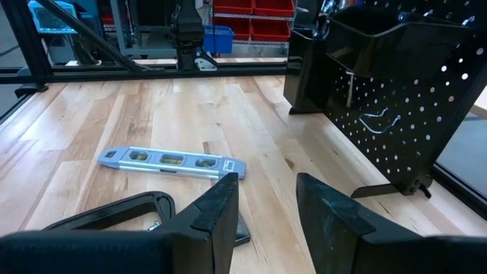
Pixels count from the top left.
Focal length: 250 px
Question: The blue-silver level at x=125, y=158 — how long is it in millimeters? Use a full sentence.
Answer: The longest measurement of the blue-silver level at x=125, y=158 is around 228 mm.

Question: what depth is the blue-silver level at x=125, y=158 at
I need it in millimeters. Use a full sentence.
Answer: Seen from the camera, the blue-silver level at x=125, y=158 lies at a depth of 374 mm.

